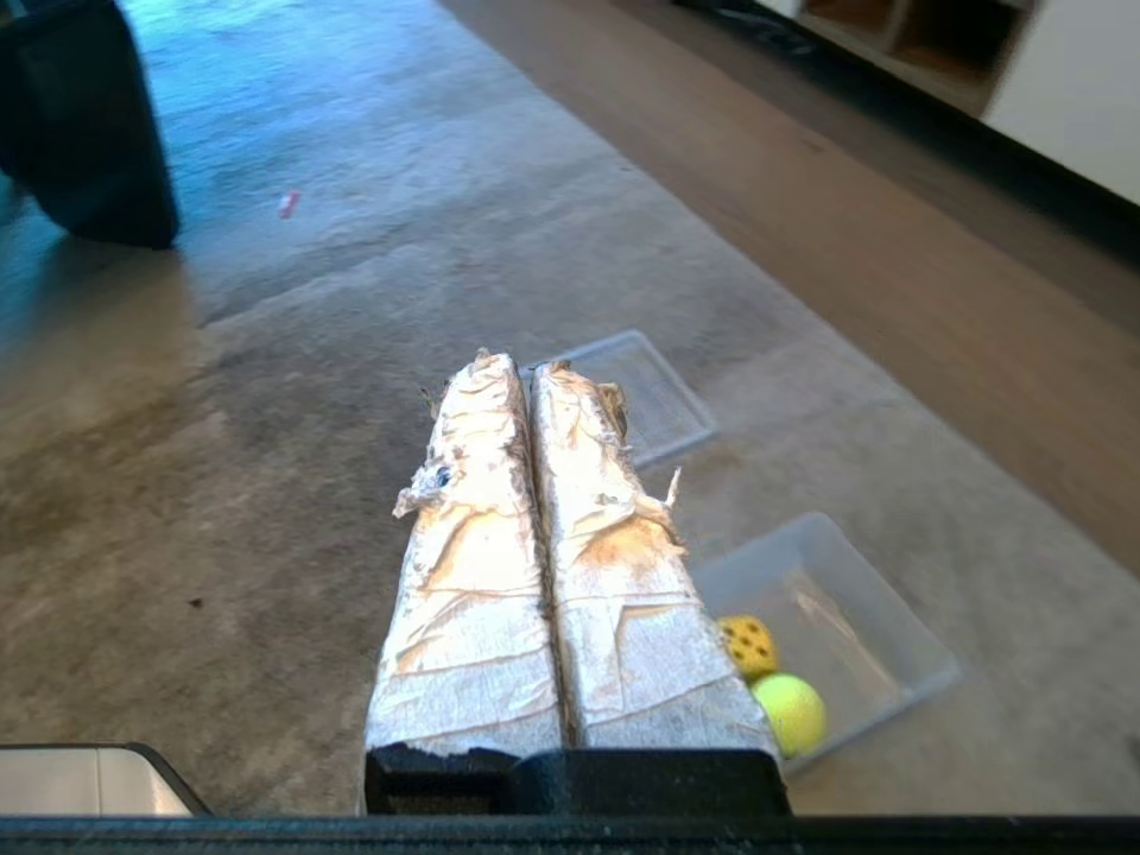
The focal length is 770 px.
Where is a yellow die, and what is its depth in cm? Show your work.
Location: (748, 639)
Opposite edges: (739, 615), (761, 676)
Span in the image = √((761 - 739)² + (676 - 615)²) = 65 px
Physical span ≈ 5.4 cm
Distance from the camera = focal length · physical span / span in the image = 770 · 5.4 / 65 = 64.0 cm
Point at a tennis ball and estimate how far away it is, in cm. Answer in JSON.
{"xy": [785, 696], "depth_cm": 64.2}
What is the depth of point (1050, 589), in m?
0.748
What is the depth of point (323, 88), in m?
1.439
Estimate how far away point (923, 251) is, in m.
1.068
